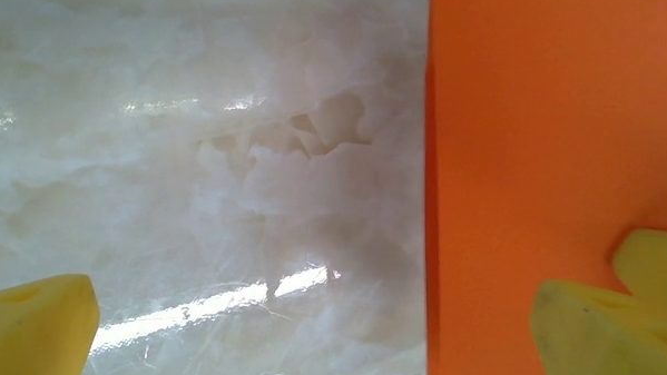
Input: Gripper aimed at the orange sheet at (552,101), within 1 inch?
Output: No
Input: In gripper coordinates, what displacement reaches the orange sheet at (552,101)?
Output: 0.067 m right; 0.028 m up; 0.046 m forward
